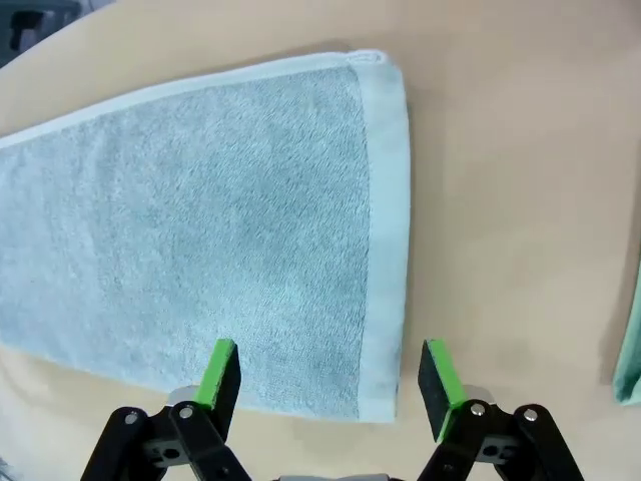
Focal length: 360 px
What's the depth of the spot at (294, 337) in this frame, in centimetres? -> I'd say 20.2 cm.
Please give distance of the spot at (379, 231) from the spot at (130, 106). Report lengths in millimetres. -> About 152 mm, straight-line.
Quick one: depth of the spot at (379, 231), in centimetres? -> 17.3 cm from the camera.
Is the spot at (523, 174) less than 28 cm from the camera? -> Yes
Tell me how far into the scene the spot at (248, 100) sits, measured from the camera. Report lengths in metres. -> 0.162 m or so.
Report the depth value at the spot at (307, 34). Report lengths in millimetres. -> 147 mm, roughly.
